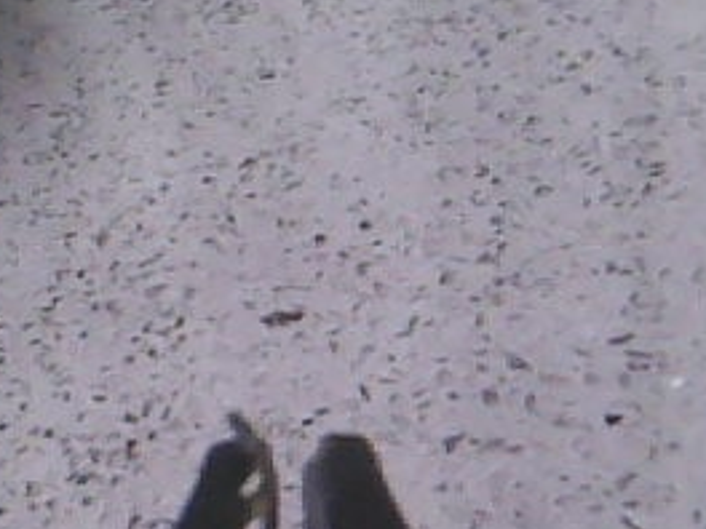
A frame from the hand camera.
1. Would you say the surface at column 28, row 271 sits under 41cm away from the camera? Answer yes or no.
Yes.
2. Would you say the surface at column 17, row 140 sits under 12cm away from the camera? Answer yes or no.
No.
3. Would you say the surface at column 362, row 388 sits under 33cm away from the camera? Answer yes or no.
Yes.
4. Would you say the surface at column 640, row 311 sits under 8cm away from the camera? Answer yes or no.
No.
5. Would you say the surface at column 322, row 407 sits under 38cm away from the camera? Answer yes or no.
Yes.
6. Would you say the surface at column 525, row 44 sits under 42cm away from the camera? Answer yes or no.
Yes.
